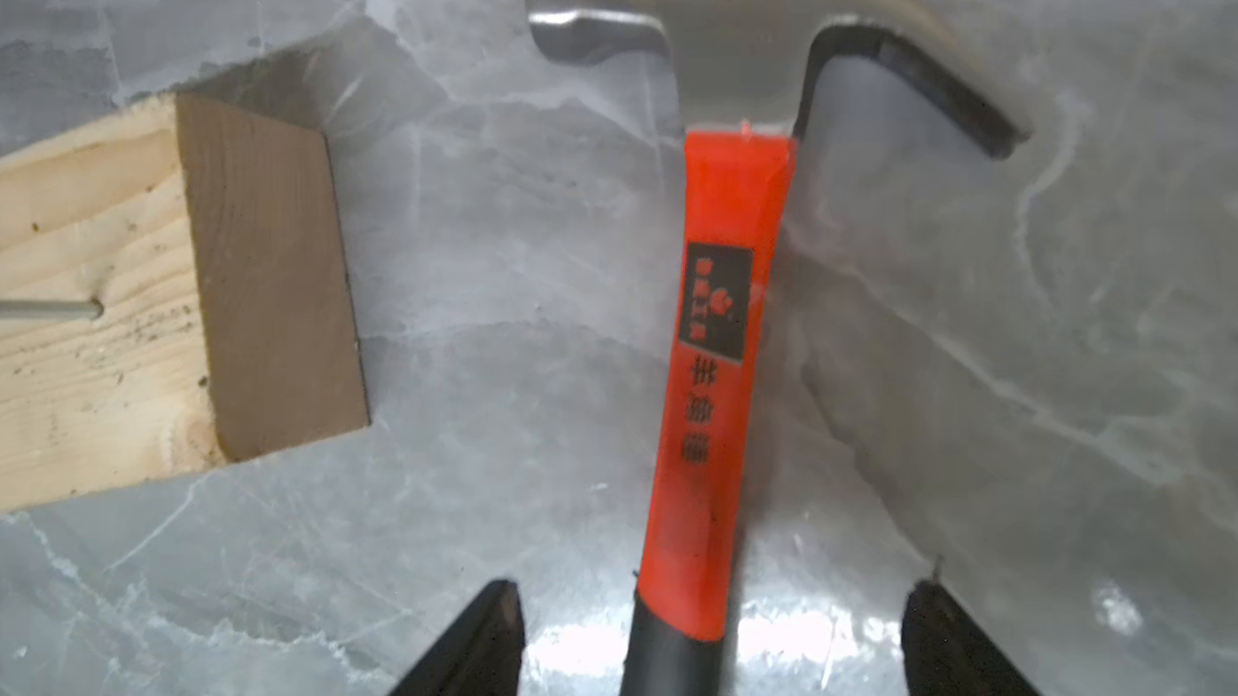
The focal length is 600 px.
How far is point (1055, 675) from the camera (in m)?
0.123
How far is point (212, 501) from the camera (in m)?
0.177
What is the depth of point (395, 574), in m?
0.161
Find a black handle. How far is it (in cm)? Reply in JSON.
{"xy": [668, 695], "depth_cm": 12.7}
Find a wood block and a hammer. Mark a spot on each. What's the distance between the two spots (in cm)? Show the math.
Wood block: pixel (165, 212), depth ≈ 13.0 cm
Hammer: pixel (762, 1), depth ≈ 12.3 cm
Offset in the image plane ≈ 13.6 cm
Depth offset = 13.0 − 12.3 = 0.7 cm
Straight-line distance = √(offset in the image plane² + depth offset²) = √(13.6² + 0.7²) = 13.6 cm
